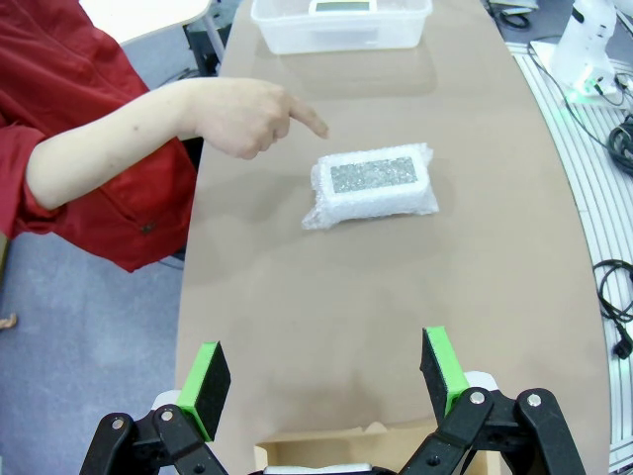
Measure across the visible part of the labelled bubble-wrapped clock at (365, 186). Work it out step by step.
Actual size: about 14.9 cm
Endpoints: (316, 193), (430, 178)
Size in pixels = sqrt((430 - 316)^2 + (193 - 178)^2) = 115 px
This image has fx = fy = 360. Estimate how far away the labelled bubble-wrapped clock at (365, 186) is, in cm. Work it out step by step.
Distance from the camera = focal length * actual size / size in pixels = 360 * 14.9 / 115 = 46.6 cm
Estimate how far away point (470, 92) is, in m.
0.560
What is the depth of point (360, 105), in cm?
56.8
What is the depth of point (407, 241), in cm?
47.2
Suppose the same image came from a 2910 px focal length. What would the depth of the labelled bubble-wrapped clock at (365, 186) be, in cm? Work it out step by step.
Distance from the camera = focal length * actual size / size in pixels = 2910 * 14.9 / 115 = 377.0 cm
